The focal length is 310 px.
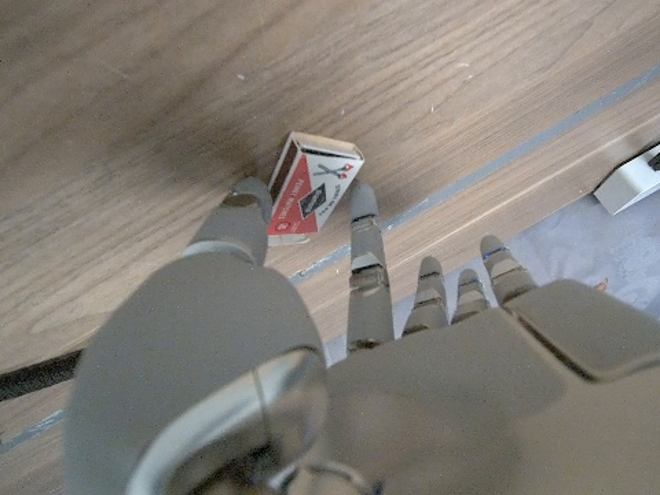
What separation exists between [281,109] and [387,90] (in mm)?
48

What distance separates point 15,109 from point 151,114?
0.030m

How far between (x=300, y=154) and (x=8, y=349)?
0.183 meters

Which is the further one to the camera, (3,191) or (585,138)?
(585,138)

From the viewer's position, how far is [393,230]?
255 mm

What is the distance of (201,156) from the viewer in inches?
5.02

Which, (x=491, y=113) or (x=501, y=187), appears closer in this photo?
(x=491, y=113)

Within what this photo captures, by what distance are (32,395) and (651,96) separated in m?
0.541

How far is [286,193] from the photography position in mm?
147

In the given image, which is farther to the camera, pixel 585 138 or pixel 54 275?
pixel 585 138

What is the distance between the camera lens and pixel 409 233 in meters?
0.272

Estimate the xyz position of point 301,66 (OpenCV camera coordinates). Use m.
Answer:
(-0.009, -0.059, 0.112)

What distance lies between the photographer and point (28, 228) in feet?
0.413

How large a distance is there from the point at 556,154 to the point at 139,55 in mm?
319

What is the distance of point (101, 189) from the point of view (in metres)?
0.123

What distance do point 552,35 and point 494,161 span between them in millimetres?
94

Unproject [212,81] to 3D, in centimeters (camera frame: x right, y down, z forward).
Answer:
(-3.7, -4.9, 10.6)

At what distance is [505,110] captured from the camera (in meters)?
0.180

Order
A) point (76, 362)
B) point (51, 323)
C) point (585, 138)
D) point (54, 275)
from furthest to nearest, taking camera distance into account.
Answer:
1. point (585, 138)
2. point (76, 362)
3. point (51, 323)
4. point (54, 275)

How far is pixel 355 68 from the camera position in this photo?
120mm

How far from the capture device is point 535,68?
6.28 inches

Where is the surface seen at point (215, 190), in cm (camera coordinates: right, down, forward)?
(-5.0, -2.3, 14.5)

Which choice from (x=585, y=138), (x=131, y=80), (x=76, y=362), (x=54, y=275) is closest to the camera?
(x=131, y=80)
